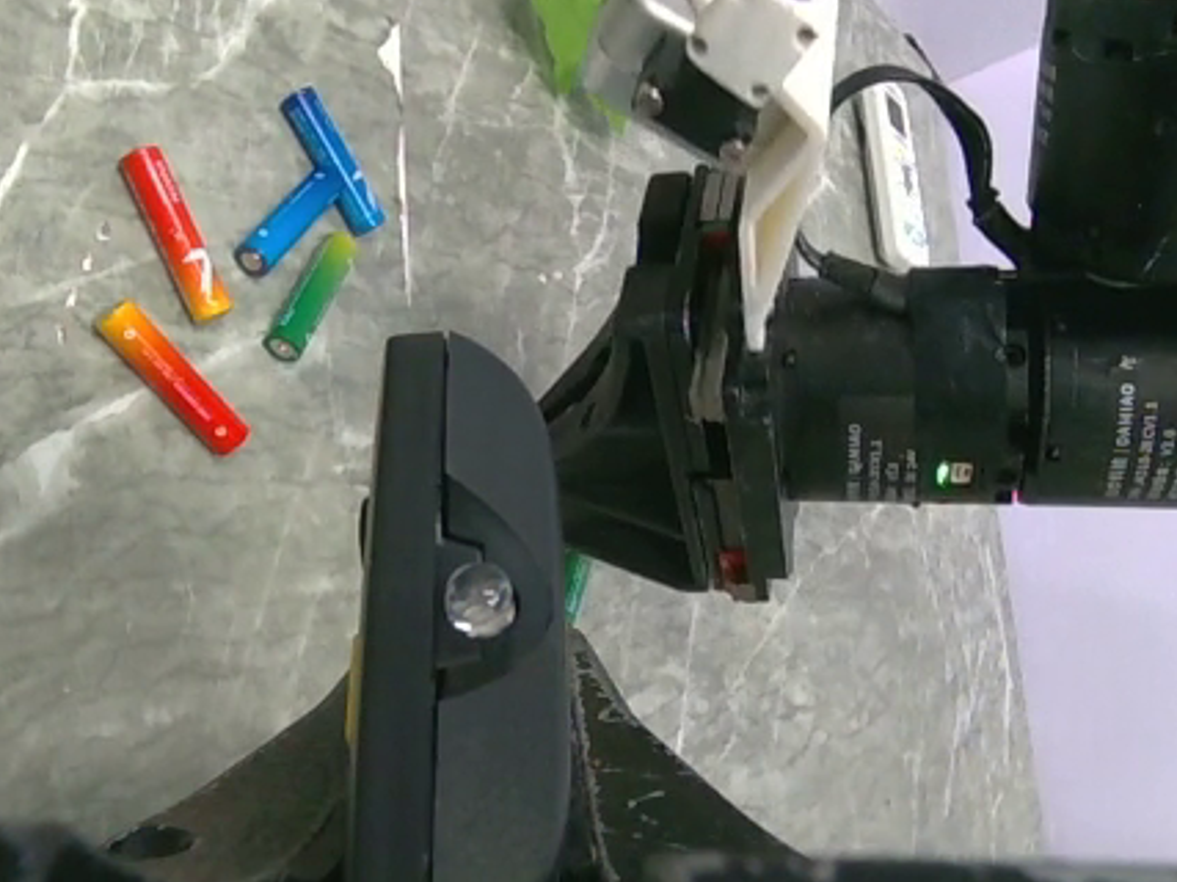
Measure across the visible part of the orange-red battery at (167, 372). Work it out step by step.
Actual span ≈ 4.2 cm
Endpoints: (111, 311), (235, 445)
Apparent span = √((235 - 111)² + (445 - 311)²) = 183 px
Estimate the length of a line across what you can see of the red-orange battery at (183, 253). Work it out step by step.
Actual span ≈ 4.3 cm
Endpoints: (135, 149), (213, 316)
Apparent span = √((213 - 135)² + (316 - 149)²) = 184 px
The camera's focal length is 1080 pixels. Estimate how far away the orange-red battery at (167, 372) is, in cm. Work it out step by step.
Depth = focal length × actual span / apparent span = 1080 × 4.2 / 183 = 24.8 cm
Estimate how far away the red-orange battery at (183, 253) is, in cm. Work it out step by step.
Depth = focal length × actual span / apparent span = 1080 × 4.3 / 184 = 25.2 cm
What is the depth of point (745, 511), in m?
0.264
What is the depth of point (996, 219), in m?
0.255
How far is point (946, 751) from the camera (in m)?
0.629
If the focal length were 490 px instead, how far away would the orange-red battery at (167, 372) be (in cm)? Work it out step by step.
Depth = focal length × actual span / apparent span = 490 × 4.2 / 183 = 11.2 cm
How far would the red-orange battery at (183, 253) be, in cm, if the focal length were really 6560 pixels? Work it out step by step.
Depth = focal length × actual span / apparent span = 6560 × 4.3 / 184 = 153.3 cm
